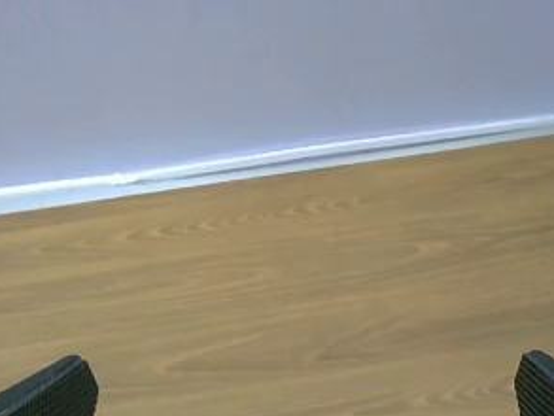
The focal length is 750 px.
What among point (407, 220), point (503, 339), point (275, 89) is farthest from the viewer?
point (275, 89)

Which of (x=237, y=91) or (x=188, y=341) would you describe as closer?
(x=188, y=341)

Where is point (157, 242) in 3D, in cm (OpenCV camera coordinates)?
(-11.8, 3.6, 75.7)

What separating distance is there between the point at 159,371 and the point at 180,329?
45 mm

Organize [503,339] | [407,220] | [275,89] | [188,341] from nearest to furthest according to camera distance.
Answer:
1. [503,339]
2. [188,341]
3. [407,220]
4. [275,89]

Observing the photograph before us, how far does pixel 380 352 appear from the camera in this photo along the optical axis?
61.3cm

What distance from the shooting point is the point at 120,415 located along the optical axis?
615 mm

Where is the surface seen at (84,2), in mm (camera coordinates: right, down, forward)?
(-175, -186, 715)

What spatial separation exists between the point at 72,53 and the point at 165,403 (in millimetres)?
355

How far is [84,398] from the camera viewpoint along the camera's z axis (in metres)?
0.147

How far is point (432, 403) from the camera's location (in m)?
0.570

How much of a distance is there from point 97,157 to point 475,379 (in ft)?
1.570

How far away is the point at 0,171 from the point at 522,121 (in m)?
0.573

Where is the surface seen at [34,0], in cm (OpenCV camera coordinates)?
(-21.9, -18.7, 71.3)

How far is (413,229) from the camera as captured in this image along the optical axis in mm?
708

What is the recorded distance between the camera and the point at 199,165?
0.833 m

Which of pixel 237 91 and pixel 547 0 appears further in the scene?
pixel 237 91

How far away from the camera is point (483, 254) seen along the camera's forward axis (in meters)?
0.669

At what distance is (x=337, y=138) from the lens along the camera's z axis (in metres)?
0.821

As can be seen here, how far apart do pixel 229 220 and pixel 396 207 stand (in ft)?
0.549

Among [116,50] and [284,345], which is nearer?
[284,345]

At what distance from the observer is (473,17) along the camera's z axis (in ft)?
2.393

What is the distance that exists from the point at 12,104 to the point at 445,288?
1.555 feet
